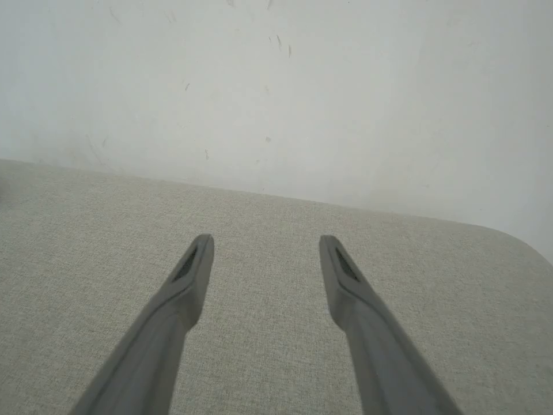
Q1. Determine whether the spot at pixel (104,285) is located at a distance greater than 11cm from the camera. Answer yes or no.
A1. yes

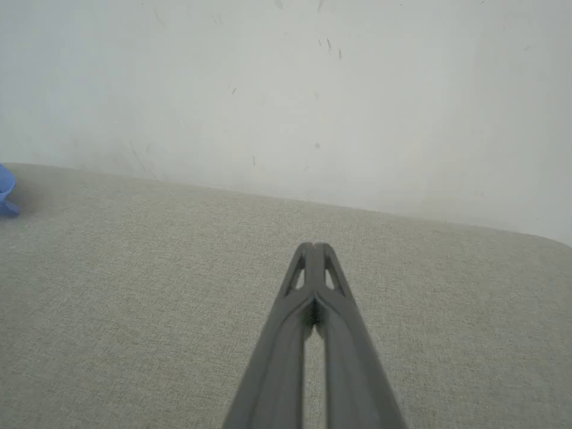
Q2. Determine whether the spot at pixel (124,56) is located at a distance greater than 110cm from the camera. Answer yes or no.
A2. no

